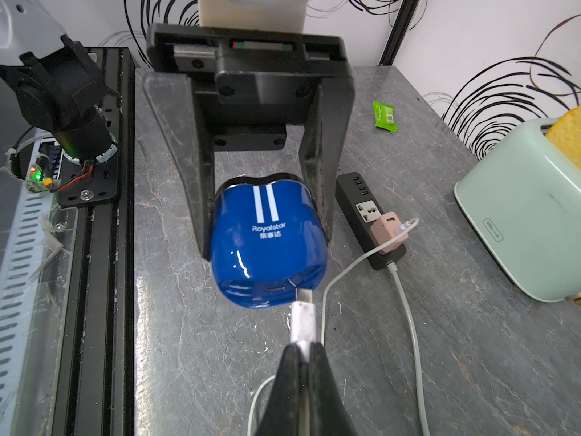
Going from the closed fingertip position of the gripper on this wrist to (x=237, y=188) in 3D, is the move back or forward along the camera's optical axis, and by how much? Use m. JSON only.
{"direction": "forward", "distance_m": 0.034}

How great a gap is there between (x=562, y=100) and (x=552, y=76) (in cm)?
4.7

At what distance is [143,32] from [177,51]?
0.61 meters

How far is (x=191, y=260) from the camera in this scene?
0.34 m

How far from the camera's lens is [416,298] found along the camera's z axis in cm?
35.1

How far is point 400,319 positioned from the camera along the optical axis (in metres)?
0.33

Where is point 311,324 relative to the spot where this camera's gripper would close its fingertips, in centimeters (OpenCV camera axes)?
(0.3, -1.0, 0.4)

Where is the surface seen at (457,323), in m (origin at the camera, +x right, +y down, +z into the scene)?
(0.242, 0.141, 0.340)

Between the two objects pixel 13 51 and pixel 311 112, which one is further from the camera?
pixel 13 51

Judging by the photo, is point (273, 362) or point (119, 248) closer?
point (273, 362)

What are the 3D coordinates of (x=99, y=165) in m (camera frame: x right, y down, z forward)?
(-0.291, -0.075, 0.388)

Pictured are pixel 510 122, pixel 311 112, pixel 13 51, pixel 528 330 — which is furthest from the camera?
pixel 510 122

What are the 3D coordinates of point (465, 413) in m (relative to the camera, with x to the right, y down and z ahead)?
(0.212, 0.220, 0.284)

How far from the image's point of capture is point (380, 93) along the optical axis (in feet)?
2.09

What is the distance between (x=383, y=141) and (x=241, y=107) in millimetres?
464

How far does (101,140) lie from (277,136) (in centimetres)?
34.5

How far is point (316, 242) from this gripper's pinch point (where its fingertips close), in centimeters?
4.4

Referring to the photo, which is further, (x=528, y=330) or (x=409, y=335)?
(x=528, y=330)

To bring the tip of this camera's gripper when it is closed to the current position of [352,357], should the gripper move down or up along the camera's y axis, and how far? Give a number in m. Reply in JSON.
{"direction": "down", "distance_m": 0.112}

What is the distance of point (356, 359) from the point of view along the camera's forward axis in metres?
0.30

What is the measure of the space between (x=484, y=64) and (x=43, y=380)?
88.2cm

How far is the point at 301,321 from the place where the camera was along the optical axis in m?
0.10

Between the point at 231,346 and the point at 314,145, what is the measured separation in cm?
24.7

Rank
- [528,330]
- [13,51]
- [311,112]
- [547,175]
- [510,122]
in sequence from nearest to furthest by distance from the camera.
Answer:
[311,112], [13,51], [547,175], [528,330], [510,122]

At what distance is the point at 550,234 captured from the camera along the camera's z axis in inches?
12.31

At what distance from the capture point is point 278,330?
30.7 centimetres

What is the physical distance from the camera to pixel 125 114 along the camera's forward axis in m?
0.47
